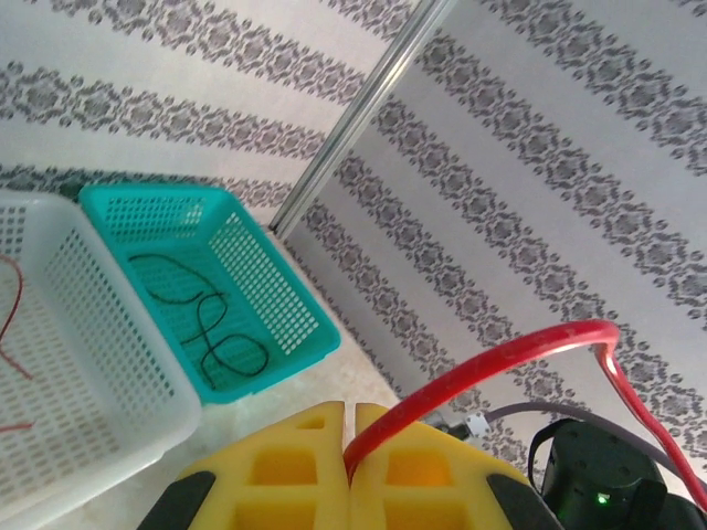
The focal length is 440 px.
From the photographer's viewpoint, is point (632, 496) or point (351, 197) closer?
point (632, 496)

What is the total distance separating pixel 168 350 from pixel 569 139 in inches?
25.01

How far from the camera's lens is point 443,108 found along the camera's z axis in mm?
765

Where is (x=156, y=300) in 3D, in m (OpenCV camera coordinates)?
(-0.279, 0.047, 0.636)

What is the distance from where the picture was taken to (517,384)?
2.468 feet

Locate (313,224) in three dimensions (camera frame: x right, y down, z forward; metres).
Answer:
(-0.073, -0.098, 0.969)

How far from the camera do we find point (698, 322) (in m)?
0.60

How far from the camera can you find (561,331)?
2.66 inches

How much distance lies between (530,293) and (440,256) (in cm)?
17.0

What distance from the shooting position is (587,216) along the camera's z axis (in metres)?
0.66

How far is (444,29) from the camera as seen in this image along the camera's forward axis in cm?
74.4

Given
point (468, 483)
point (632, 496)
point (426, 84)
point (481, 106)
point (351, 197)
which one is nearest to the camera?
point (468, 483)

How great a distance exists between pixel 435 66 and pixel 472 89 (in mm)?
83

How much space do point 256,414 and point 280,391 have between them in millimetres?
61

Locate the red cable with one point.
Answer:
(497, 351)

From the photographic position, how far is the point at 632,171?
61.8 cm

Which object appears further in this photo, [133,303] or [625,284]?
[625,284]

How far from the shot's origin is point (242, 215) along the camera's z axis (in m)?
0.74
